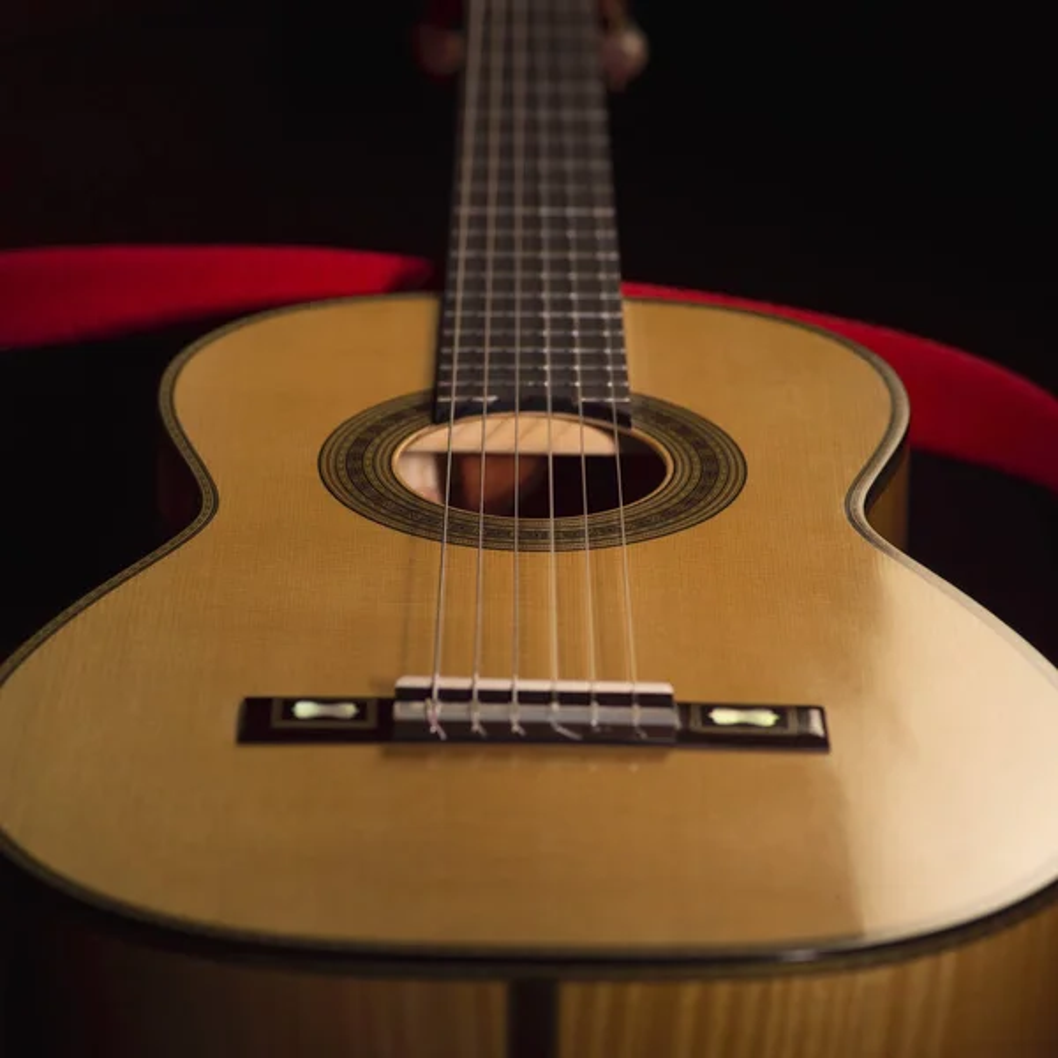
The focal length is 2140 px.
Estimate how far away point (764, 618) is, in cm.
64.4
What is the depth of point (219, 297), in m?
0.897
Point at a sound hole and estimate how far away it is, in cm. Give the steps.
Position in the image: (531, 466)
Edges: (397, 466), (665, 469)
Span in the image = sqrt((665 - 397)**2 + (469 - 466)**2) = 268 px
Physical span ~ 9.6 cm
Distance = focal length * physical span / span in the image = 2140 * 9.6 / 268 = 76.7 cm
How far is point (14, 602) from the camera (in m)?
0.881
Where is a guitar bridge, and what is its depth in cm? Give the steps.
Position in the image: (529, 715)
Edges: (244, 715), (826, 720)
Span in the image = sqrt((826 - 244)**2 + (720 - 715)**2) = 582 px
Physical span ~ 16.2 cm
Distance = focal length * physical span / span in the image = 2140 * 16.2 / 582 = 59.6 cm
